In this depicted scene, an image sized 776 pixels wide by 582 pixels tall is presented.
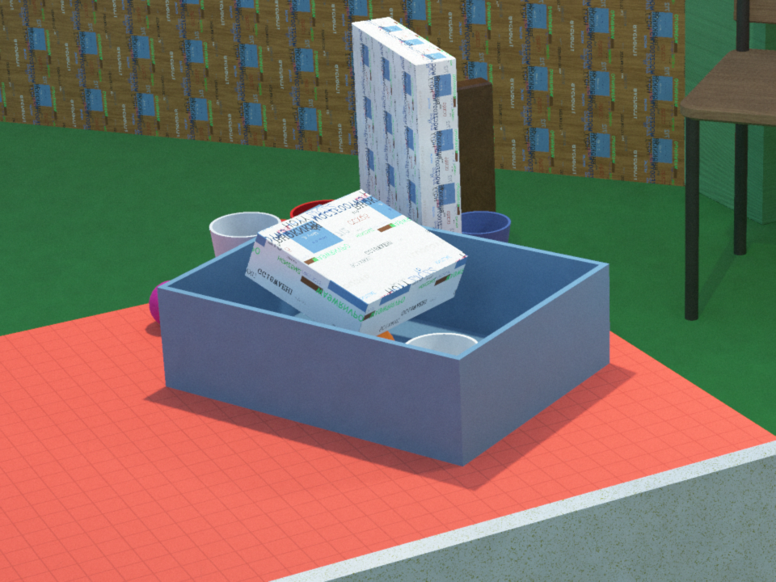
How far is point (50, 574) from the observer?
222.2cm

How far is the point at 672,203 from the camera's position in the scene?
5.39 m

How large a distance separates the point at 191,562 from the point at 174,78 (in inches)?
150.03

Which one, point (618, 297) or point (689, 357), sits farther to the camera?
point (618, 297)

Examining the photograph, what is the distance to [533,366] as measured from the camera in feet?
8.13

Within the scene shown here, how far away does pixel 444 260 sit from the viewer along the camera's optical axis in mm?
2601

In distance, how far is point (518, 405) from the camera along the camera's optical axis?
2.47 metres

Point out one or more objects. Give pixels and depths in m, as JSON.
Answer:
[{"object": "box", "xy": [407, 123], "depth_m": 2.708}]

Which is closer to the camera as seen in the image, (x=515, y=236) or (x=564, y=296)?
(x=564, y=296)

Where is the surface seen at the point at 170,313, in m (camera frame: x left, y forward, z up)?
(0.239, 2.569, -0.025)

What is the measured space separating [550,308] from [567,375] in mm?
96

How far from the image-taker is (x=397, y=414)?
7.951 feet

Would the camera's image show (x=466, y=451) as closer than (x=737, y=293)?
Yes

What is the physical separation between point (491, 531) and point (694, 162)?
9.928ft

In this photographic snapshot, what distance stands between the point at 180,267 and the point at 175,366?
257.2cm

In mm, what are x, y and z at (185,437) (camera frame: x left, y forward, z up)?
(216, 2488, -157)

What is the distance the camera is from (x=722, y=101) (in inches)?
180.84

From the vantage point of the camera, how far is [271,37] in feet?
18.98
